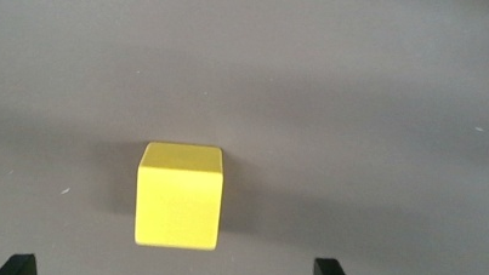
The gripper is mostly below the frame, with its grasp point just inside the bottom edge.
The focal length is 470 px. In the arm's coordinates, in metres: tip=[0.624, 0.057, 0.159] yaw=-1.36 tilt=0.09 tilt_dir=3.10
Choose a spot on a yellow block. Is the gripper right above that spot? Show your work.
Yellow block: at (178, 175)
Where the gripper would land: (195, 149)
Gap right in the image ≈ -0.009 m
Gap up in the image ≈ -0.006 m
Image right, in the arm's axes = (cos(yaw), sin(yaw)) = (cos(-1.36), sin(-1.36)) = (0.209, -0.978)
Image up, in the arm's axes = (-sin(yaw), cos(yaw)) = (0.978, 0.209)
Move = gap right × image right + gap up × image up = -0.009 × (0.209, -0.978) + (-0.006) × (0.978, 0.209) = (-0.008, 0.008) m
Target = tip + move = (0.624, 0.057) + (-0.008, 0.008) = (0.616, 0.065) m
Length of the move = √((-0.008)² + 0.008²) = 0.011 m
Lined up (within 0.02 m)? 0.011 < 0.02, so yes
